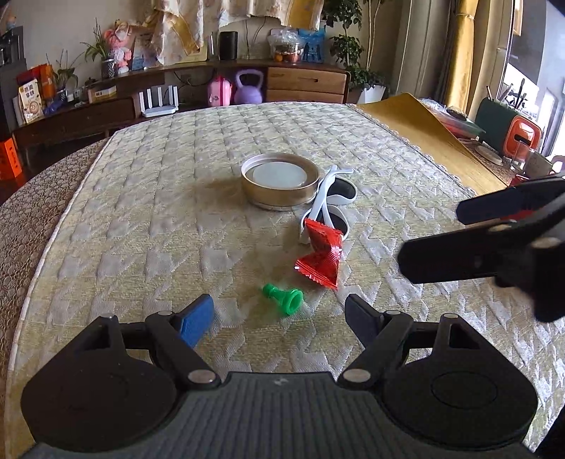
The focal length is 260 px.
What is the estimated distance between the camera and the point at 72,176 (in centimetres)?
29.0

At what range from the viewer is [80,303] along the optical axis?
0.150 m

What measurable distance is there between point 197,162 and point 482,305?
0.340m

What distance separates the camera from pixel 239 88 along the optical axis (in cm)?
144.1

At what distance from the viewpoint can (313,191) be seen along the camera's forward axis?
0.240 m

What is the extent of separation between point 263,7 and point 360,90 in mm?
835

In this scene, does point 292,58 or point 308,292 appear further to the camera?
point 292,58

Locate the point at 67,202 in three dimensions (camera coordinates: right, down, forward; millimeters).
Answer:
(-258, -40, 244)

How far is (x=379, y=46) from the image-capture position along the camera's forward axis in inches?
55.24

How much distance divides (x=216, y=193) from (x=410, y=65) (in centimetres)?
181.8

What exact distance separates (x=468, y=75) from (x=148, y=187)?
74.13 inches

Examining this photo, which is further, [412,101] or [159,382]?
[412,101]

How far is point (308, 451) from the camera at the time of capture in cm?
3.8

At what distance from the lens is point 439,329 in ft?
0.250

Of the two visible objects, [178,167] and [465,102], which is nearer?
[178,167]

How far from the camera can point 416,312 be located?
167mm

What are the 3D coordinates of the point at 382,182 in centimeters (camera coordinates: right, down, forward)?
(12.6, -6.5, 30.3)
